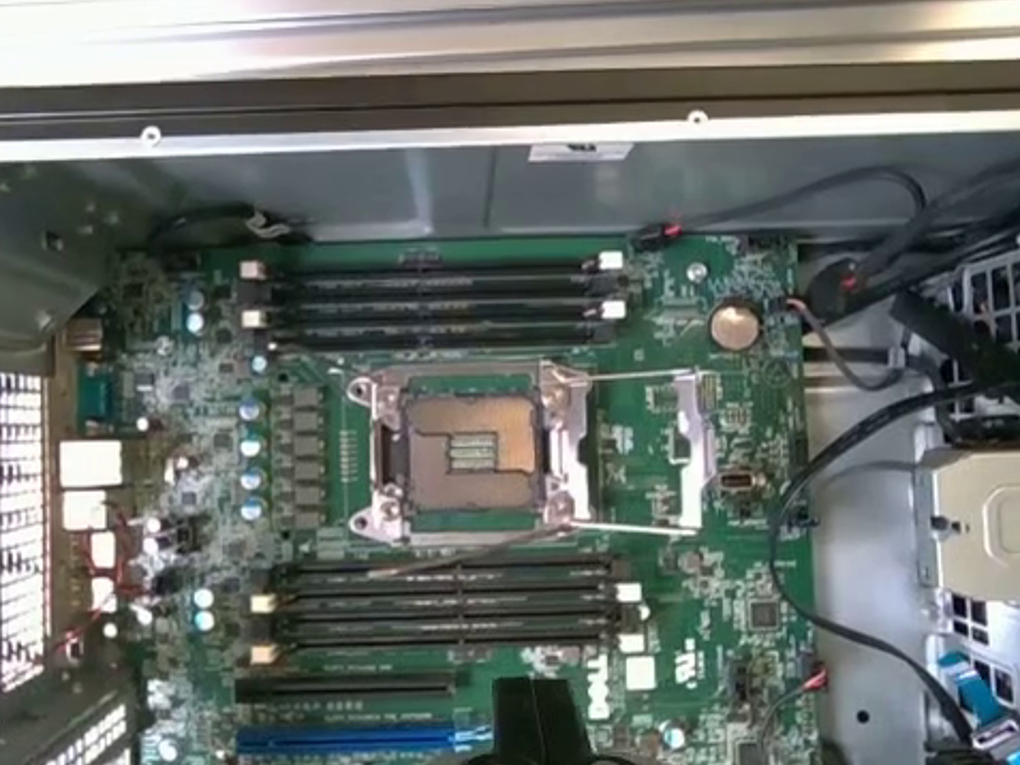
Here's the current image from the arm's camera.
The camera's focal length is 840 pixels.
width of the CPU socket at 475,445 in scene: 88 mm
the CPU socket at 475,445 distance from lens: 357 mm
